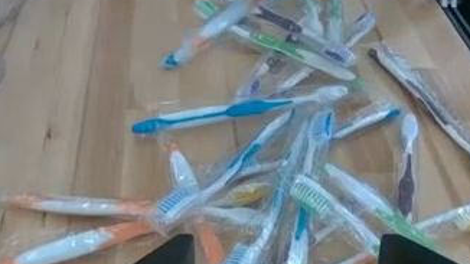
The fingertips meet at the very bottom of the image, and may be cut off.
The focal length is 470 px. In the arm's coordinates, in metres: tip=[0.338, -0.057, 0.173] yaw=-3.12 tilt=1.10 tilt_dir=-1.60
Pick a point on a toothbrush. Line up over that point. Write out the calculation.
Toothbrush: at (196, 117)
Where the gripper would land: below the image
Offset right in the image ≈ -0.042 m
Offset up in the image ≈ 0.237 m
Image right, in the arm's axes = (cos(yaw), sin(yaw)) = (cos(-3.12), sin(-3.12)) = (-1.000, -0.022)
Image up, in the arm's axes = (-sin(yaw), cos(yaw)) = (0.022, -1.000)
Move = offset right * image right + offset up * image up = -0.042 * (-1.000, -0.022) + 0.237 * (0.022, -1.000) = (0.047, -0.236) m
New position = tip + move = (0.338, -0.057) + (0.047, -0.236) = (0.385, -0.293) m
Length of the move = sqrt(0.047^2 + (-0.236)^2) = 0.241 m
Lined up to begin with (within 0.02 m)? 0.241 >= 0.02, so no
